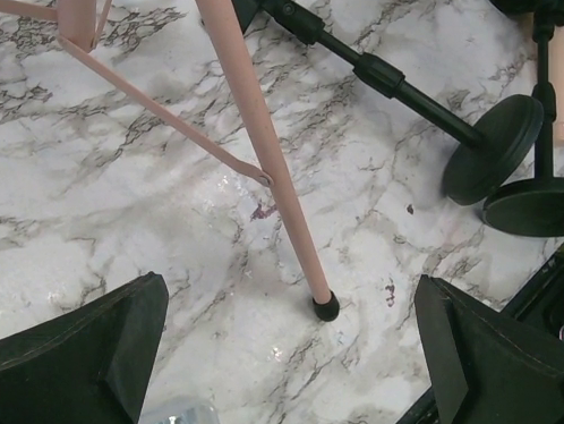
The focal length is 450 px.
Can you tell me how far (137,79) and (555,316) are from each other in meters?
0.463

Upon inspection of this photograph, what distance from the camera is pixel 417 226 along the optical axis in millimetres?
412

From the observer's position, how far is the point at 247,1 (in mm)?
363

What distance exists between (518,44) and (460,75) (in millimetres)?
125

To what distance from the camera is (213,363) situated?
1.029 ft

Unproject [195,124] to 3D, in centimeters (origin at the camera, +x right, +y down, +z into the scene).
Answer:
(-6.6, -6.7, 34.9)

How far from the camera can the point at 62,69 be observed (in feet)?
1.049

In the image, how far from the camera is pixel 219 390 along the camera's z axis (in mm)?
311

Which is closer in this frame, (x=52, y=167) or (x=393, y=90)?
(x=52, y=167)

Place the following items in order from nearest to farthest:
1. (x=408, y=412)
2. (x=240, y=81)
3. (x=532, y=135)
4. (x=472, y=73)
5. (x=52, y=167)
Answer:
1. (x=240, y=81)
2. (x=52, y=167)
3. (x=532, y=135)
4. (x=408, y=412)
5. (x=472, y=73)

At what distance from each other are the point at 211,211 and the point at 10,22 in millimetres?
183

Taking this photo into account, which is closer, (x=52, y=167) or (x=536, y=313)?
(x=52, y=167)

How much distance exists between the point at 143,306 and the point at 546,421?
0.104 meters

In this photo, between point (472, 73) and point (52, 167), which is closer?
point (52, 167)

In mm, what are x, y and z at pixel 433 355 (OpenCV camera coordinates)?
(46, 43, 130)

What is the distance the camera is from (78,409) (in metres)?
0.094

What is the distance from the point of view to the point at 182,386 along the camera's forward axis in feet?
0.993

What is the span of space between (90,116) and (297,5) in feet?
0.612

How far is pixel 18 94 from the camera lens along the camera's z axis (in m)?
0.305

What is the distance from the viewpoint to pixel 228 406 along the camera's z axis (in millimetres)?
311

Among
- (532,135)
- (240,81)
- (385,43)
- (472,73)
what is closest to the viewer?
(240,81)

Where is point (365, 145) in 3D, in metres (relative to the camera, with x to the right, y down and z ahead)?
(0.077, -0.061, 0.409)

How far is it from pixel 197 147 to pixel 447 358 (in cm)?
26.9
